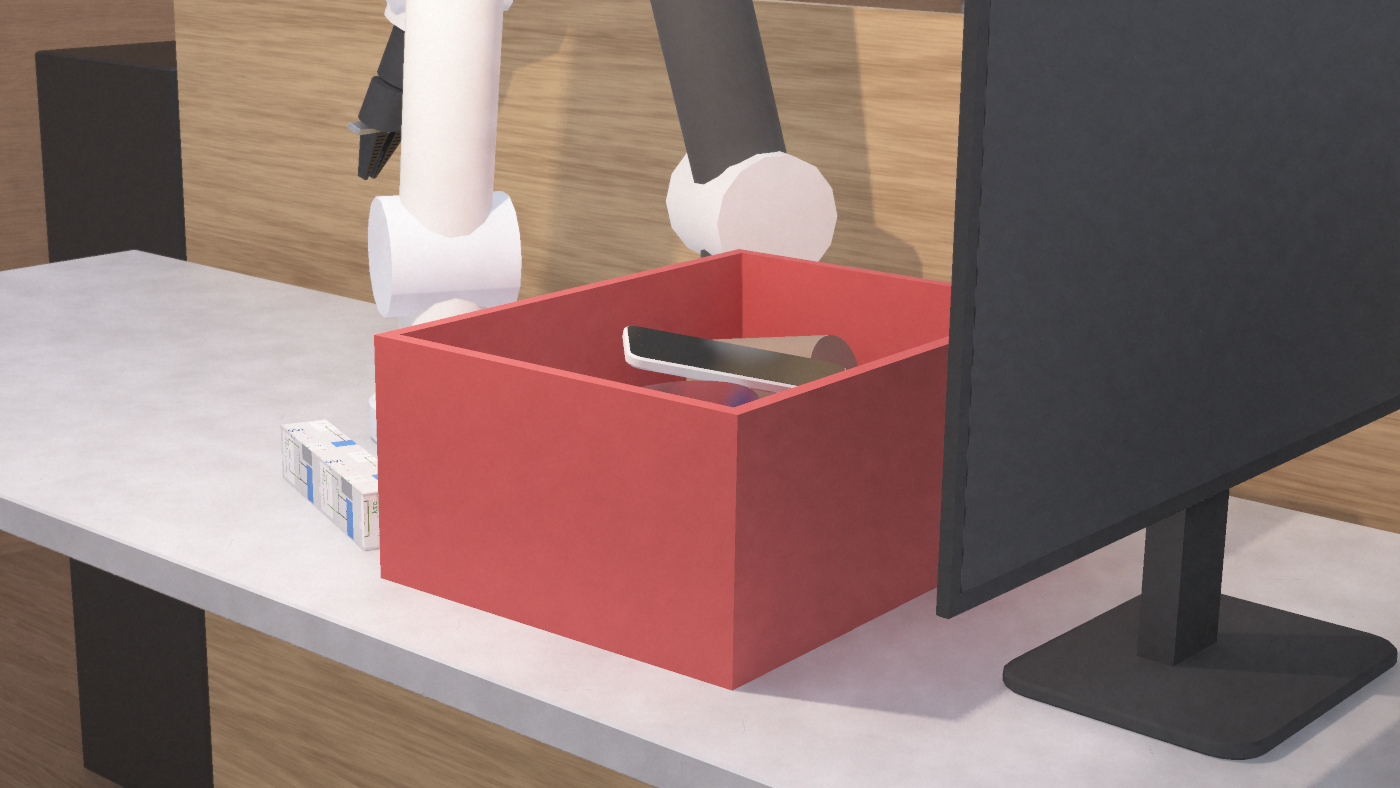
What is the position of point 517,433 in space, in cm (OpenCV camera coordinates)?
(-11.5, 2.5, 129.0)

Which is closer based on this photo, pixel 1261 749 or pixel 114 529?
pixel 1261 749

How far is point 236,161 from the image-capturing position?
2468 mm

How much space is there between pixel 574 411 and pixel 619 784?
106.8 centimetres

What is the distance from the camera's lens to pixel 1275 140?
1194 millimetres

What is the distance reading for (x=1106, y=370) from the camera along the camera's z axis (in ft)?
3.58

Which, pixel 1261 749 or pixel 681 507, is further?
pixel 681 507

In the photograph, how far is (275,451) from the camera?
168.4 centimetres

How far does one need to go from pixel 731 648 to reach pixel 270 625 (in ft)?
1.12

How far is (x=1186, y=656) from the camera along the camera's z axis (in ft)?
4.11

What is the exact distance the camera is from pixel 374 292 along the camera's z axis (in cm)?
171.3

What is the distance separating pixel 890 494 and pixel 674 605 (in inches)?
6.96

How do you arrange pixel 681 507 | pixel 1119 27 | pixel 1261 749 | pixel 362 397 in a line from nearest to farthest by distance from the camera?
pixel 1119 27 → pixel 1261 749 → pixel 681 507 → pixel 362 397

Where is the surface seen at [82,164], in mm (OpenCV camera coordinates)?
(-864, -321, 2877)

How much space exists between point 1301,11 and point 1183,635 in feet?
1.23

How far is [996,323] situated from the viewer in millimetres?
1000

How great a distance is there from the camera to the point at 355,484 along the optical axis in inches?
57.40
